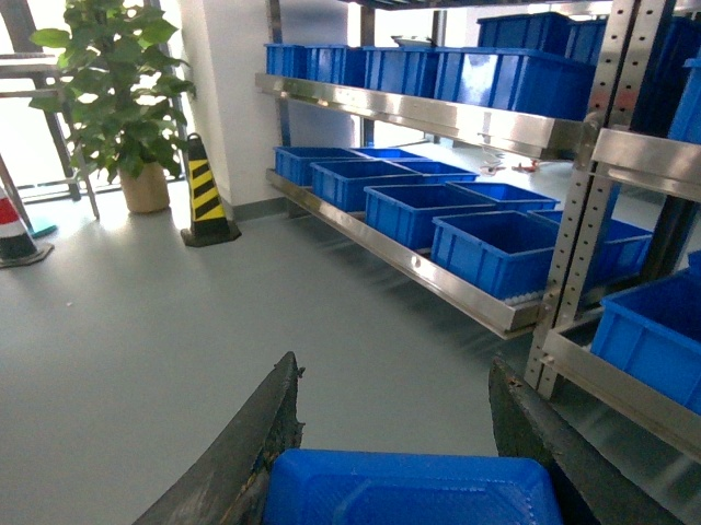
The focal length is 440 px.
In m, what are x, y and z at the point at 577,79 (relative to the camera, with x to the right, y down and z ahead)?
(0.594, -0.526, 1.178)

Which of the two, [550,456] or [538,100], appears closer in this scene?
[550,456]

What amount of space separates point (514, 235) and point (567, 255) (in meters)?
0.587

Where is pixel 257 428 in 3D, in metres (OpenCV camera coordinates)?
(-0.015, 0.023, 0.066)

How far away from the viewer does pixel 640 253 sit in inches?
65.62

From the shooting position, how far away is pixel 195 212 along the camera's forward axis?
8.401ft

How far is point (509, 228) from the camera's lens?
1796mm

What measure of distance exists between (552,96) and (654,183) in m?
0.405

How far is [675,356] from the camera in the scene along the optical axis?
0.955 meters

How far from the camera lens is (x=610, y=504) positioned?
62mm

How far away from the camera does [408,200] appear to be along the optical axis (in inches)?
78.85

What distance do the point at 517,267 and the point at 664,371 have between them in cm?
47.6

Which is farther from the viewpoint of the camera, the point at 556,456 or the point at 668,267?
the point at 668,267

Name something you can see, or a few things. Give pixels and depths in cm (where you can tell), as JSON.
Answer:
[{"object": "potted plant", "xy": [115, 88]}, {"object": "yellow-black cone", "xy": [205, 196], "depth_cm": 255.3}]

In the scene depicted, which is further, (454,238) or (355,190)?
(355,190)

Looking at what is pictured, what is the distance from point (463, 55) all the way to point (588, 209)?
563 mm

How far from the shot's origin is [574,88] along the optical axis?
1.185 meters

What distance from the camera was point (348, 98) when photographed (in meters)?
1.745
